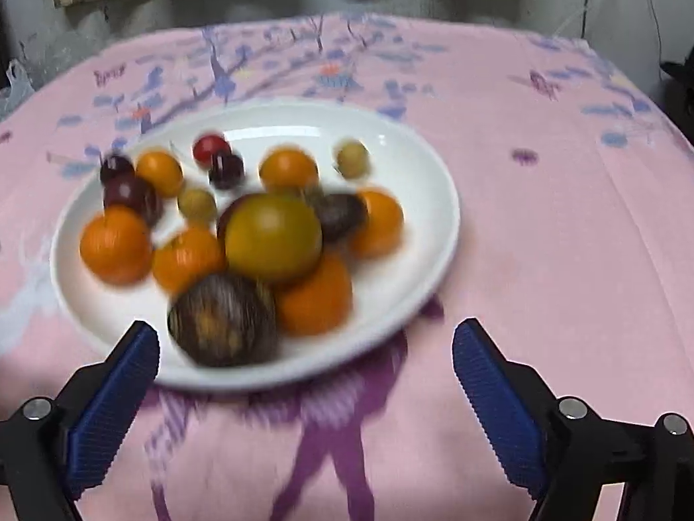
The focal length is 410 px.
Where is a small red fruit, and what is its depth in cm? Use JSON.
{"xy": [210, 146], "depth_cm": 30.4}
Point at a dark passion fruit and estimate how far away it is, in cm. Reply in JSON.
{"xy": [222, 318], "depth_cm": 15.2}
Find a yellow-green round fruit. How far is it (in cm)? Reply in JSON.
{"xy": [273, 235], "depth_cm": 16.1}
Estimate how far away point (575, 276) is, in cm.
20.5
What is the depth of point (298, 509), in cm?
13.5
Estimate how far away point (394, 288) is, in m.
0.209
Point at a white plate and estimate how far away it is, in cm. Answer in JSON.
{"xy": [411, 174], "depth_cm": 27.0}
